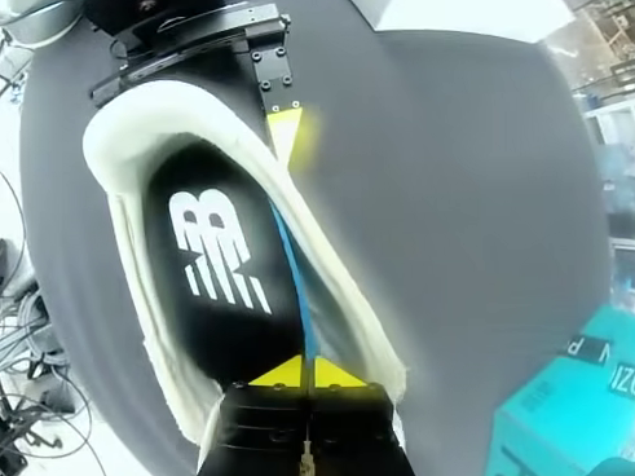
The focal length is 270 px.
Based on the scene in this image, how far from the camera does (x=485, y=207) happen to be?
201 millimetres

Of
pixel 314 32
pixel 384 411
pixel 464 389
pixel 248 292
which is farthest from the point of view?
pixel 464 389

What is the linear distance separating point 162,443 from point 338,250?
22.9 centimetres

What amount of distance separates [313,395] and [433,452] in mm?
242

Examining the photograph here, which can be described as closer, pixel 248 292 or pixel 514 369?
pixel 248 292

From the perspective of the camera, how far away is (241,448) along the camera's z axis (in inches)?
2.26

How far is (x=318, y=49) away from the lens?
0.585 feet

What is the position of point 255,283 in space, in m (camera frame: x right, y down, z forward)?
(-0.036, 0.026, 0.154)

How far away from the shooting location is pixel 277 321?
15.5cm

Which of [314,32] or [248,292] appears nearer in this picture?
[248,292]

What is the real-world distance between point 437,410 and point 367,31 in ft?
1.129

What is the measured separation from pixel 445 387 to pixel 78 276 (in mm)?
325

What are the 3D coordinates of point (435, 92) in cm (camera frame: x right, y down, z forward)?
(9.9, -12.5, 19.3)

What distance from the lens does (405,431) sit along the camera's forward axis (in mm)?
193

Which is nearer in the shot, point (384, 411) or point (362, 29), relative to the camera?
point (384, 411)

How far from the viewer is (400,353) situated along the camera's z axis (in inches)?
7.49

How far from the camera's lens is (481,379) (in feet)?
0.674

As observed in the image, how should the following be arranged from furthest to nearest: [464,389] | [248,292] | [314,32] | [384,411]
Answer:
[464,389], [314,32], [248,292], [384,411]

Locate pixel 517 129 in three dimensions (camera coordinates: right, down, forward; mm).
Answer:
(205, -115, 209)

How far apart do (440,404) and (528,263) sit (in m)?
0.161

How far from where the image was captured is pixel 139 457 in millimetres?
156

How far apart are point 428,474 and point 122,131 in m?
0.376

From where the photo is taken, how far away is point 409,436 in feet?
0.637
